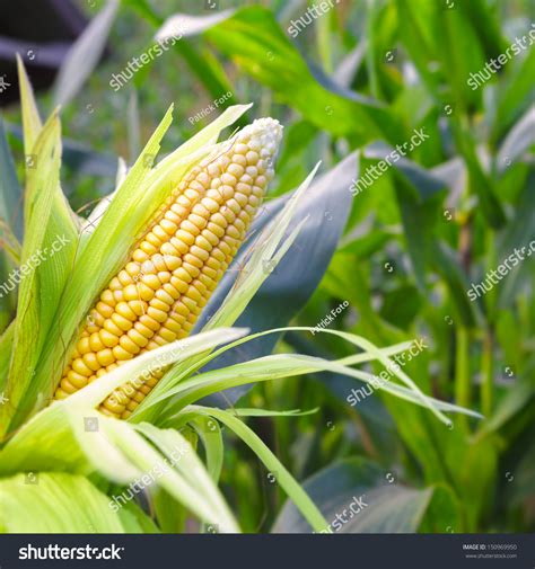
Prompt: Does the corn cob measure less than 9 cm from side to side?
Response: Yes

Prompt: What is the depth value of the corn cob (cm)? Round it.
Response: 53

